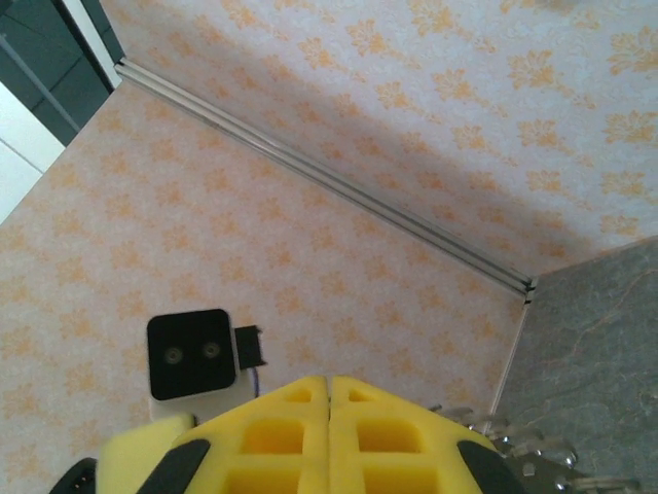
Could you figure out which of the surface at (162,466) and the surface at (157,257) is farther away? the surface at (157,257)
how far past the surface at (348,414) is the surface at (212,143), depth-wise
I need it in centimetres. roughly 75.6 cm
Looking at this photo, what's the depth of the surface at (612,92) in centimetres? roughly 40.7 cm
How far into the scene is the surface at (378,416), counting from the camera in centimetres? roughly 7.1 cm
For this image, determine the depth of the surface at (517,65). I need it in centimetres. roughly 43.1 cm
